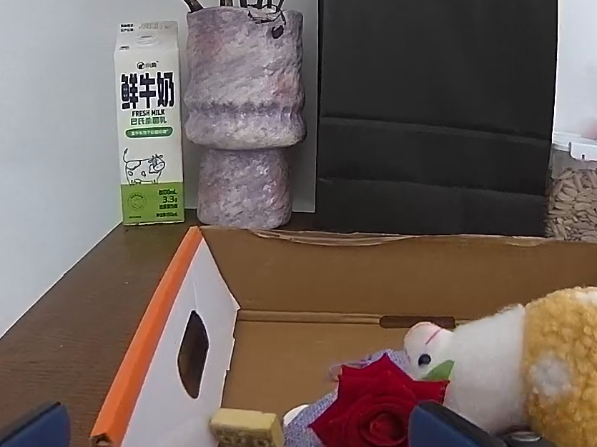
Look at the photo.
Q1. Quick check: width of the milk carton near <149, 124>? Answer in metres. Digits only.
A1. 0.072

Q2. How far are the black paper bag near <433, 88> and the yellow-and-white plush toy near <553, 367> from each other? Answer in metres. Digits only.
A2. 0.394

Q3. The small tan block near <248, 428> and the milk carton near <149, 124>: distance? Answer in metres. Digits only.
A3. 0.421

